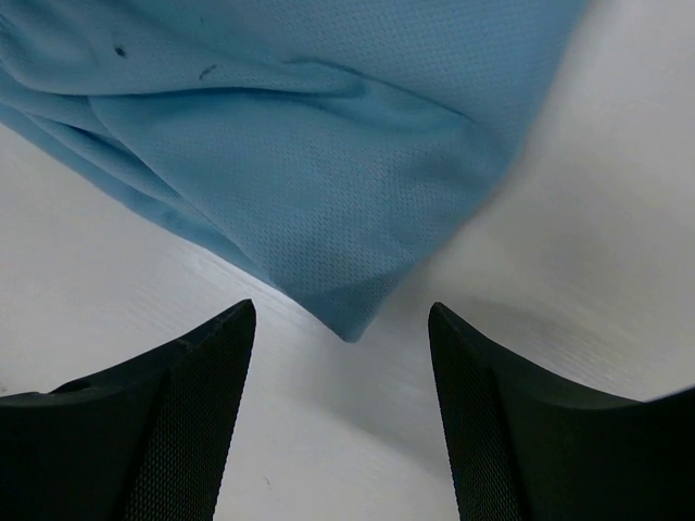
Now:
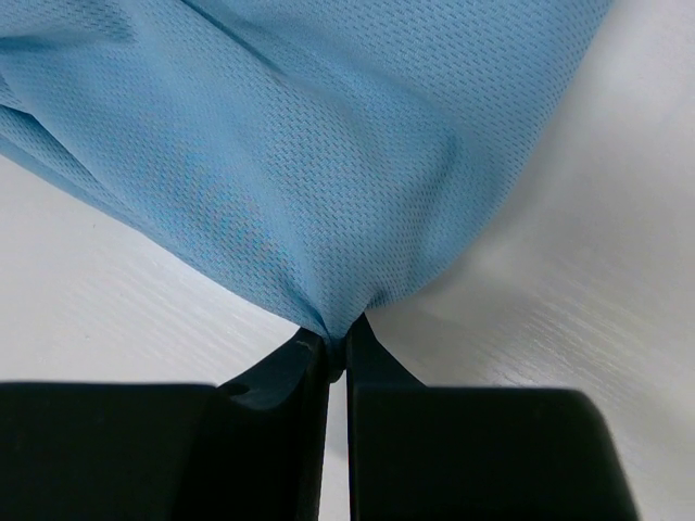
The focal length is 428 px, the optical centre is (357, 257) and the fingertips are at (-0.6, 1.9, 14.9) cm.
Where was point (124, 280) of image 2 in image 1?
[176, 281]
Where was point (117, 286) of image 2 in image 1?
[170, 286]
